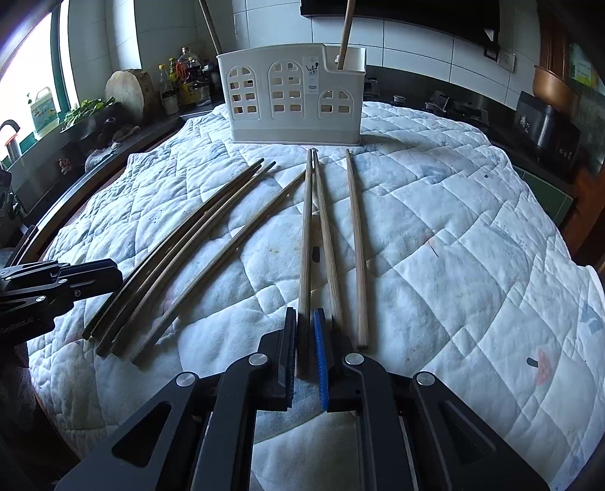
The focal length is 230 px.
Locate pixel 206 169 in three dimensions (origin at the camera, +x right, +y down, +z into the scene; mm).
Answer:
(-120, -111, 261)

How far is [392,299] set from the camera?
0.134 metres

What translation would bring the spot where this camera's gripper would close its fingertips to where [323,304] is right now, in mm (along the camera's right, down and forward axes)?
(12, -8, 6)

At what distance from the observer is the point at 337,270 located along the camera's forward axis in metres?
0.149

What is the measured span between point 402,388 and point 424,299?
0.266ft

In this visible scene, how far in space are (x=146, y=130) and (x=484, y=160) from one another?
0.957 meters

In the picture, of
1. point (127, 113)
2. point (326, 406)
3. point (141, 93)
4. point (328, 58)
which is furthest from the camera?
point (127, 113)

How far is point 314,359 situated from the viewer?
0.367 feet

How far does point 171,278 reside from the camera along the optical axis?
0.150 meters

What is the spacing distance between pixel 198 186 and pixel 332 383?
0.782 ft

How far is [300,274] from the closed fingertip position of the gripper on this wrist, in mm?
31

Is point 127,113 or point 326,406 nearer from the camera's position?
point 326,406

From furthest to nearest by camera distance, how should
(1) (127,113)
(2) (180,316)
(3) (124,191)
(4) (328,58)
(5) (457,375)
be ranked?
(1) (127,113)
(3) (124,191)
(4) (328,58)
(2) (180,316)
(5) (457,375)

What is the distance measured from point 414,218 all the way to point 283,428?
18.4 centimetres

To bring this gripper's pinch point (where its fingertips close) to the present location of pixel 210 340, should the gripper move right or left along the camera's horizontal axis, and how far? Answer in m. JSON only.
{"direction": "left", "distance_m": 0.054}

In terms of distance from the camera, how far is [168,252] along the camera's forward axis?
165 millimetres

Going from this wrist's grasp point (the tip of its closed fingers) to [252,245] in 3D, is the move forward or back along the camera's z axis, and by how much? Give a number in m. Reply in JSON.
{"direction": "forward", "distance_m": 0.038}

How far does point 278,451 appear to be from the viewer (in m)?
0.081

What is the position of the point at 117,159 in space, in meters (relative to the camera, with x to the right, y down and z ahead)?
(-0.539, -0.287, 0.478)

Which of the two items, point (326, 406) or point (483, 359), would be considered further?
point (483, 359)

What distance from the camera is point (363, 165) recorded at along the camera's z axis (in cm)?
24.6

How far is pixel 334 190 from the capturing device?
0.693ft

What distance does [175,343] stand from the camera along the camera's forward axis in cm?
12.0

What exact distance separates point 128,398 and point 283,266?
0.449ft

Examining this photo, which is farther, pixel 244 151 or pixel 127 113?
pixel 127 113

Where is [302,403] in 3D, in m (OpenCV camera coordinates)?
(0.000, 0.071, 0.097)

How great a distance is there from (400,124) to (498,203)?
0.253 metres
